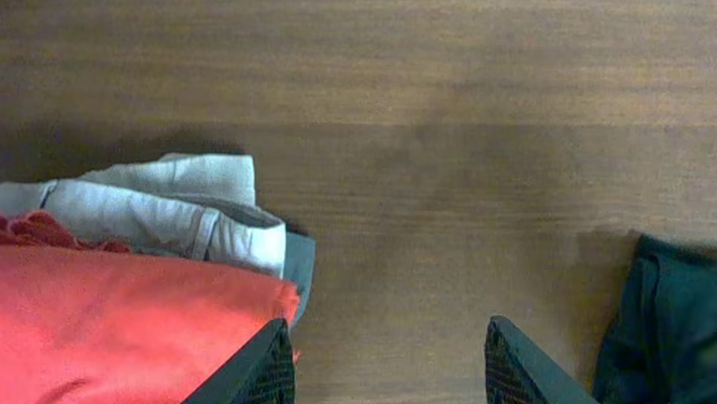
### Which half of a mirrored copy of this photo contains the part of the dark fabric @ (675,387), left or right? Answer in JSON.
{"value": "left"}

### Suppose a sheet of paper hides the photo's right half. Would most of the red garment @ (75,339) be hidden? Answer in JSON.
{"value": "no"}

